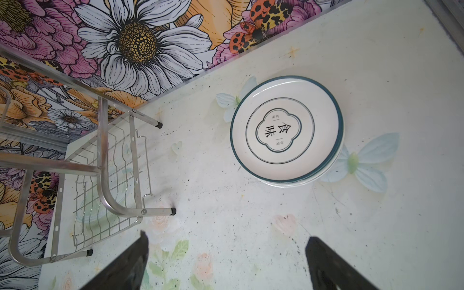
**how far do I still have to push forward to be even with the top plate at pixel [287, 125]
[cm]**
21.3 centimeters

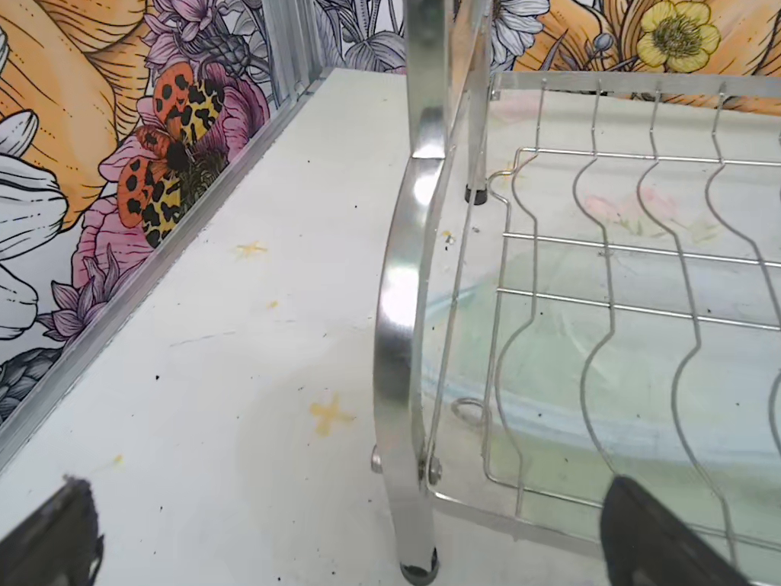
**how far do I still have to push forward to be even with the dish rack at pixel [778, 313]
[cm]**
16.5 centimeters

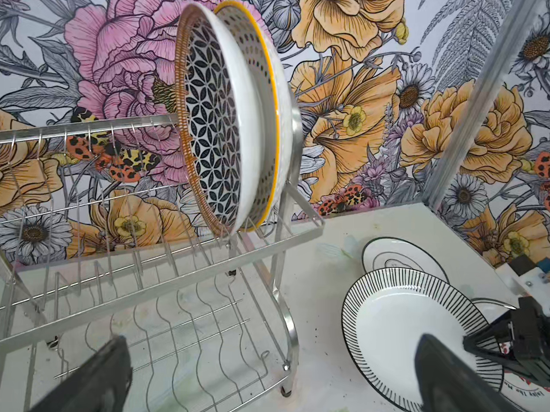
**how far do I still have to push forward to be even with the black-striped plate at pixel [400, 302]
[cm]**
27.7 centimeters

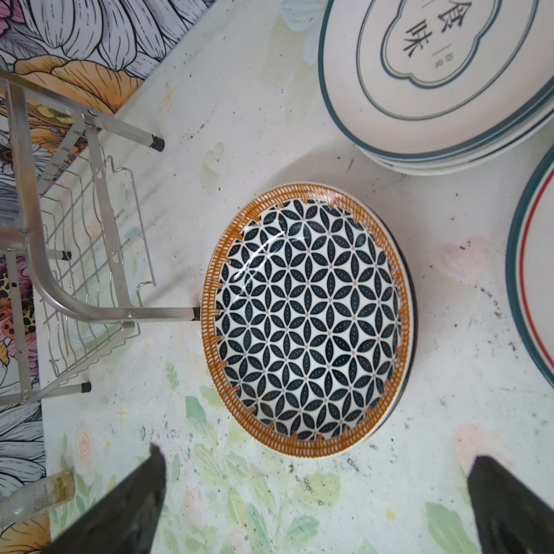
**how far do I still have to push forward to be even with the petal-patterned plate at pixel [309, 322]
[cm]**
17.8 centimeters

